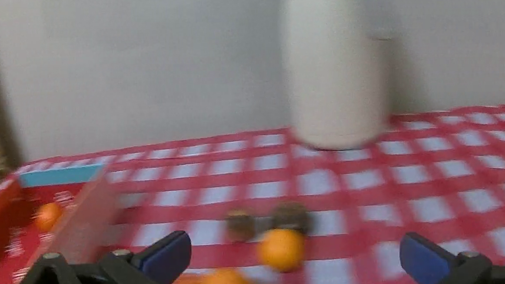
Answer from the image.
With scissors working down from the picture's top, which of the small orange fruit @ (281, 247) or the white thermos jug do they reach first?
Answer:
the white thermos jug
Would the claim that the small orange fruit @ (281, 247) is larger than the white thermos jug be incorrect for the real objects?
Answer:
yes
